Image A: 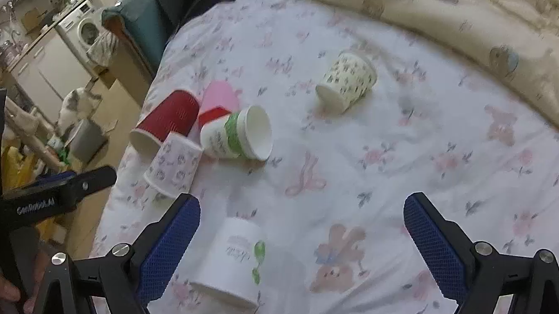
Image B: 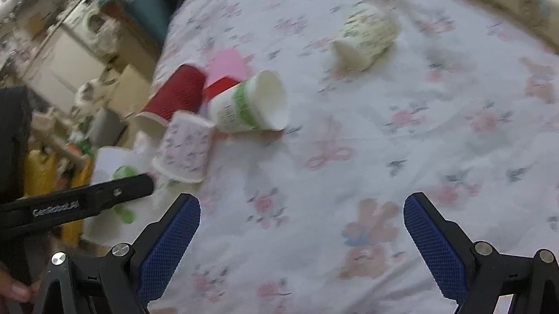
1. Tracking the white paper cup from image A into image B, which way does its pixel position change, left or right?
Left.
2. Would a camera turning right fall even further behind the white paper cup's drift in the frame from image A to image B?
Yes.
